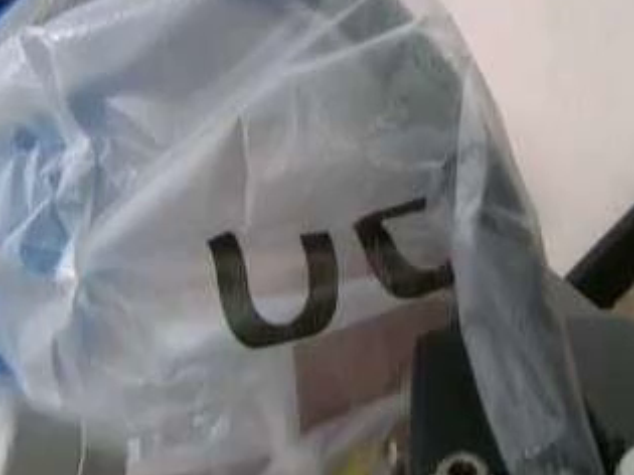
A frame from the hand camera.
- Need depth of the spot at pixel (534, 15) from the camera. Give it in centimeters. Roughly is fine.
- About 42 cm
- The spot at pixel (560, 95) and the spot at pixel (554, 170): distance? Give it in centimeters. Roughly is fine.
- About 4 cm
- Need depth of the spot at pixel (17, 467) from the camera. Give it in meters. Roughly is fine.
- About 0.11 m
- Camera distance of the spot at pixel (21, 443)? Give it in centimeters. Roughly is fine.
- About 11 cm
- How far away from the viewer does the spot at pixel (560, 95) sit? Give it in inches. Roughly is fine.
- About 17 in
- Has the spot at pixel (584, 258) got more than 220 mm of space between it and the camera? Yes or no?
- Yes
